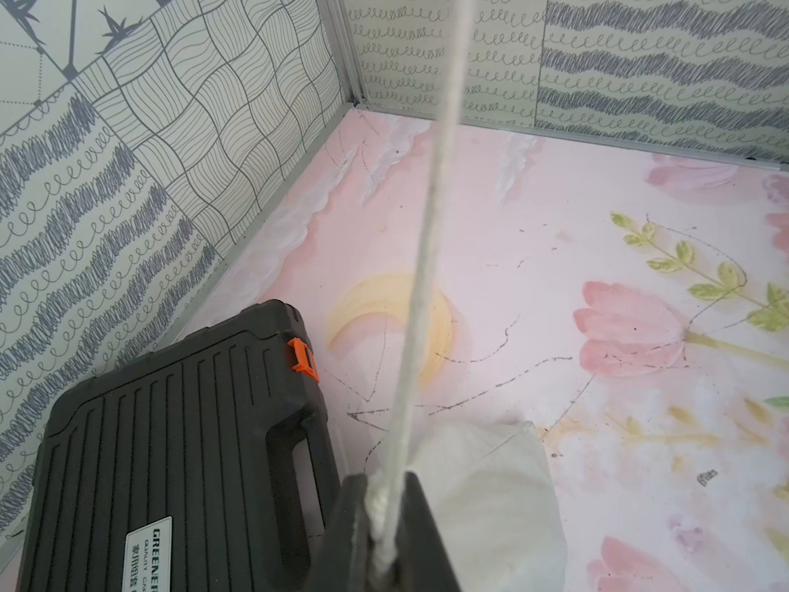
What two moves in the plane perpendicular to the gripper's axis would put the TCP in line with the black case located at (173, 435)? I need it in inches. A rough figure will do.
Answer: 8 in left, then 8 in down
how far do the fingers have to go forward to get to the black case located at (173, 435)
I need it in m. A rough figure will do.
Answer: Roughly 0.19 m
